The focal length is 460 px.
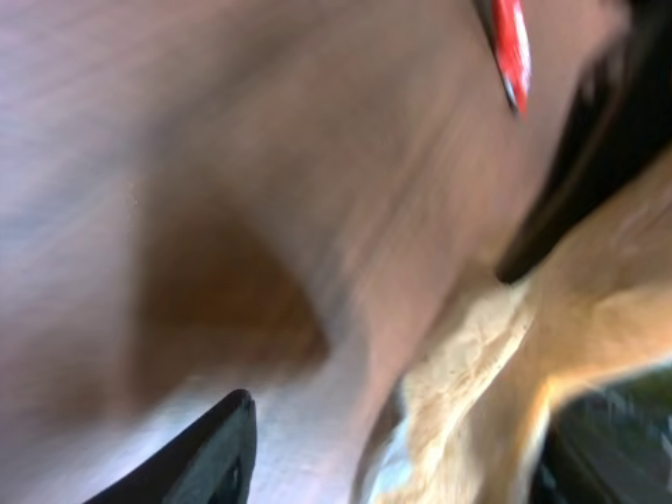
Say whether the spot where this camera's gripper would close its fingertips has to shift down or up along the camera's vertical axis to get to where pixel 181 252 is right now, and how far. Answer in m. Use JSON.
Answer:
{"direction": "up", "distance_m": 0.034}

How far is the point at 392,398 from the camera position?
275 mm

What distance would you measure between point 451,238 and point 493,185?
6.7 cm

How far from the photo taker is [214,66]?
7.45 inches

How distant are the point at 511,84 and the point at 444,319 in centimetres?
18.9

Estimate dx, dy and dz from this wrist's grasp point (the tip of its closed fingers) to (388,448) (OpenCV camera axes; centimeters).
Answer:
(2.3, 8.4, 17.6)

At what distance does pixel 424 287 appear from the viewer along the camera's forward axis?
0.945 feet

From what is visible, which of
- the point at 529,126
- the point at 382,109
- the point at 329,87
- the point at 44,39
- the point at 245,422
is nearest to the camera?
the point at 245,422

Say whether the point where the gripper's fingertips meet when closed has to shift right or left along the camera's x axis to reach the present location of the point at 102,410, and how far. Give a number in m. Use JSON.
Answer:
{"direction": "left", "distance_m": 0.092}

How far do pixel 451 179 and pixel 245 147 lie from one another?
15.3 cm

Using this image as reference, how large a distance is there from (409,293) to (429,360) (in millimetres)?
51

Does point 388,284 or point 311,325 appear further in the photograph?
point 388,284

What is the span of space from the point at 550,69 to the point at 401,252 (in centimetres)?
25.3

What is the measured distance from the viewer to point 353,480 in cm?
25.7

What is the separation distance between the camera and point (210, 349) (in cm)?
19.6

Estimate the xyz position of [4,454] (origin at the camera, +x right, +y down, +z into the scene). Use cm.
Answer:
(-10.4, 6.4, 15.3)

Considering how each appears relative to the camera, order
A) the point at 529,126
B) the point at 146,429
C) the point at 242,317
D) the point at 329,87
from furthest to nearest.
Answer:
the point at 529,126, the point at 329,87, the point at 242,317, the point at 146,429

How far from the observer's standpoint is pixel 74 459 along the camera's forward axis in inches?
6.52

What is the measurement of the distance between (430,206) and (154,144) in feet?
0.557

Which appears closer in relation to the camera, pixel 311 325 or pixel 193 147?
pixel 193 147

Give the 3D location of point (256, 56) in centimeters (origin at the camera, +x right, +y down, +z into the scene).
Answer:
(-3.4, -8.5, 20.1)

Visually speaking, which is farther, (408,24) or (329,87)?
(408,24)

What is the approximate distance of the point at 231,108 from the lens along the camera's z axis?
195 millimetres

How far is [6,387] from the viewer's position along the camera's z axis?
0.499 feet

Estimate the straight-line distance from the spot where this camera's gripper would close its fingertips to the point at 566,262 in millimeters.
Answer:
60

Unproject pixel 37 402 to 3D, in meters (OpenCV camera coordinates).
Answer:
(-0.097, 0.049, 0.157)

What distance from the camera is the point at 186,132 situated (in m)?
0.183
